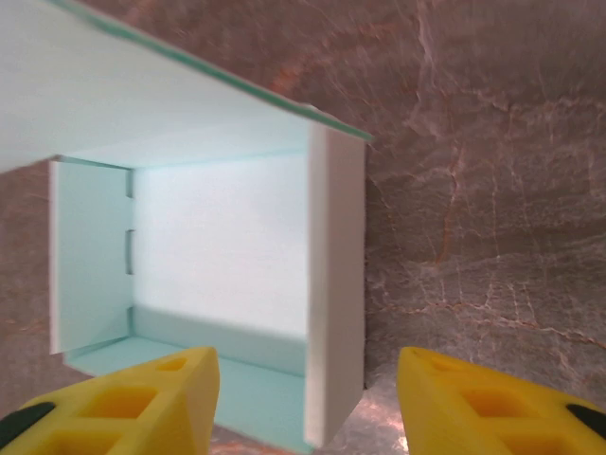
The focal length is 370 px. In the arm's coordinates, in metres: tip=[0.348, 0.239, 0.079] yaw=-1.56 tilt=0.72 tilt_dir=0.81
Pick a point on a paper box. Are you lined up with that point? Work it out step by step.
Paper box: at (206, 225)
Where the gripper would land if lowered vertically: (347, 342)
Offset right in the image ≈ -0.092 m
Offset up in the image ≈ 0.038 m
Image right, in the arm's axes = (cos(yaw), sin(yaw)) = (cos(-1.56), sin(-1.56)) = (0.011, -1.000)
Image up, in the arm's axes = (-sin(yaw), cos(yaw)) = (1.000, 0.011)
Move = offset right × image right + offset up × image up = -0.092 × (0.011, -1.000) + 0.038 × (1.000, 0.011) = (0.037, 0.092) m
Goal = tip + move = (0.348, 0.239) + (0.037, 0.092) = (0.385, 0.331) m
Distance to move = √(0.037² + 0.092²) = 0.099 m
Lined up (within 0.02 m)? 0.099 ≥ 0.02, so no
